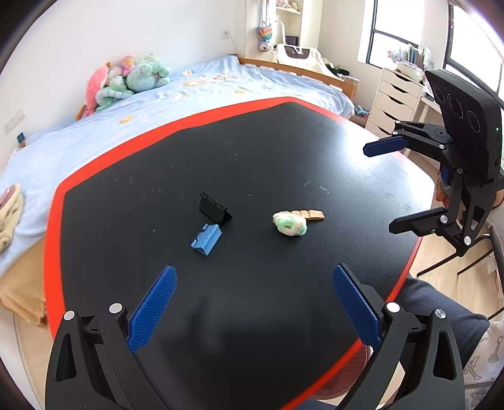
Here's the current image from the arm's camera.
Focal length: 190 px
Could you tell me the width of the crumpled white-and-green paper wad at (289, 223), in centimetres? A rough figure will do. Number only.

3

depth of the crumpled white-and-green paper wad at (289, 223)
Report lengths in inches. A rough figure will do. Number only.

8

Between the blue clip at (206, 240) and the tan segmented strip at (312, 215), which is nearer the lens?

blue clip

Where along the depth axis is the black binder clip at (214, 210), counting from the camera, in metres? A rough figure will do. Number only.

0.21

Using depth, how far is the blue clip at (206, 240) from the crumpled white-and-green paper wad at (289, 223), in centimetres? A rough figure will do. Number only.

9

